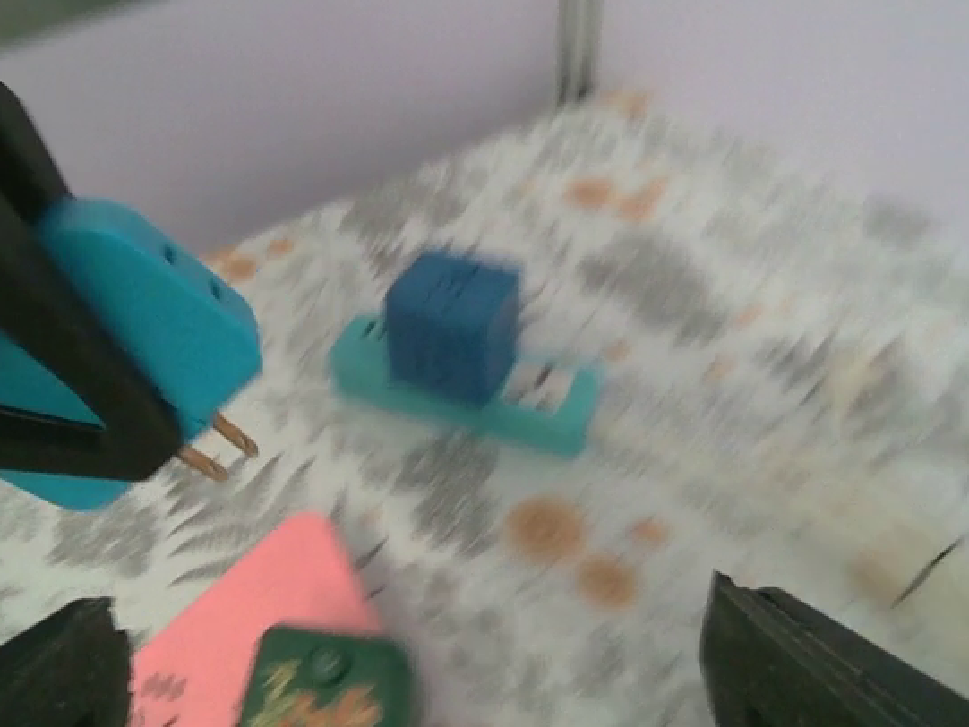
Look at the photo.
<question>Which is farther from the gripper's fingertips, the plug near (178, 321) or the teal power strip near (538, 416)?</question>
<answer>the teal power strip</answer>
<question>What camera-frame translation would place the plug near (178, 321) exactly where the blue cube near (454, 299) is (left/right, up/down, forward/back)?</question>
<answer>right by 0.069 metres, up by 0.025 metres and forward by 0.241 metres</answer>
